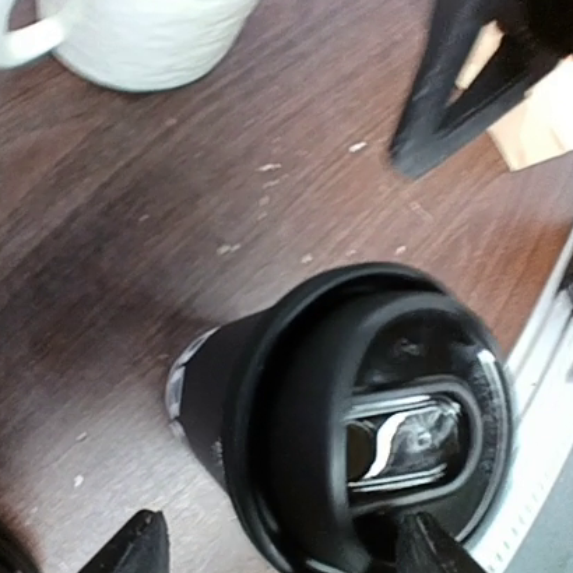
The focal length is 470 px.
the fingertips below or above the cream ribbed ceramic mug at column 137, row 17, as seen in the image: below
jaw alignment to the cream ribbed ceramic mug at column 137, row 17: 5 cm left, 12 cm up
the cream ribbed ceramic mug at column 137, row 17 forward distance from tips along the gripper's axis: 11 cm
